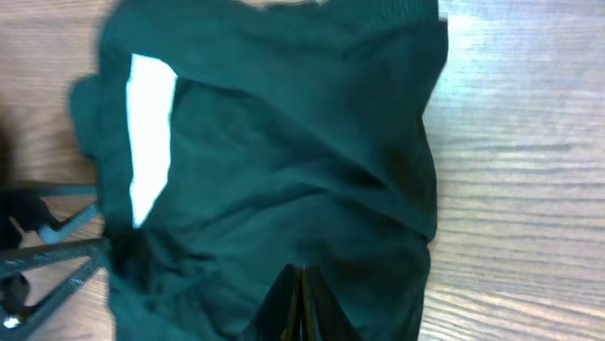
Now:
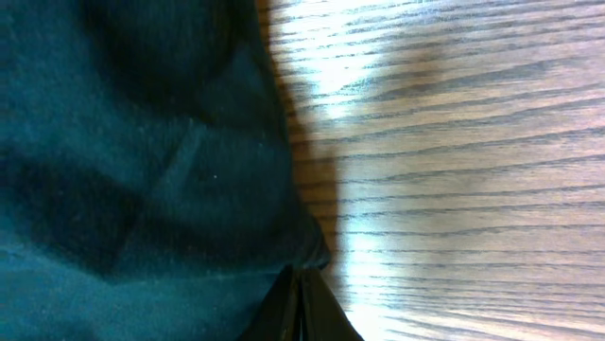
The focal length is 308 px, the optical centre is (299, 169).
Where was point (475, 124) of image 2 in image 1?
[528, 172]
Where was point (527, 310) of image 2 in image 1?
[548, 295]
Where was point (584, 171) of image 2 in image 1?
[589, 207]
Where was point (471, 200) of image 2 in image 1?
[520, 217]
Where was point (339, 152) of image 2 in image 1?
[442, 178]
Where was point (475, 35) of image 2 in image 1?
[533, 124]
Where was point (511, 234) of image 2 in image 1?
[543, 241]
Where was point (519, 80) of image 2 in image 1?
[555, 151]
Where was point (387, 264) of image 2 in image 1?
[458, 254]
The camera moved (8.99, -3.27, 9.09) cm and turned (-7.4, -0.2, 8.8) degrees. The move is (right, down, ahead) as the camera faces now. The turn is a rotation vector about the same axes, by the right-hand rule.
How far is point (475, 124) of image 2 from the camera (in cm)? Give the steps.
In image 1: (528, 172)
Lens distortion: small
Corrected for the turn = (528, 172) rotated by (7.4, 0.2, -8.8) degrees = (528, 96)
Parallax in x = 528 - 475 = 53 px
Pixels from centre = 528 - 299 = 229 px
Depth = (focal length · move right - pixels from centre · move ahead) / parallax = (308 · 8.99 - 229 · 9.09) / 53 = (2768.92 - 2081.61) / 53 = 687.31 / 53 = 13.0 cm
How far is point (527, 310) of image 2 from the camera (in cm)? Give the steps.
In image 1: (548, 295)
Lens distortion: small
Corrected for the turn = (548, 295) rotated by (7.4, 0.2, -8.8) degrees = (554, 213)
Parallax in y = 213 - 310 = -97 px
Pixels from centre = 213 - 169 = 44 px
Depth = (focal length · move down - pixels from centre · move ahead) / parallax = (308 · (-3.27) - 44 · 9.09) / (-97) = (-1007.16 - 399.96) / (-97) = -1407.12 / (-97) = 14.5 cm
